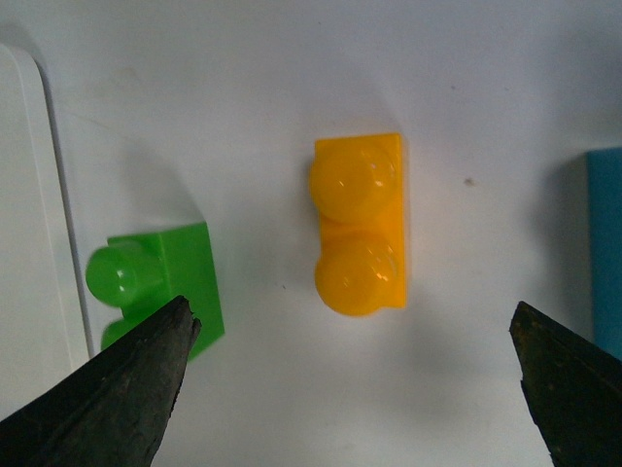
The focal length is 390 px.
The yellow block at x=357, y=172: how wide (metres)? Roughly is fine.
0.03 m
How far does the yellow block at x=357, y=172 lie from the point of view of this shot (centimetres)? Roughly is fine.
13 cm
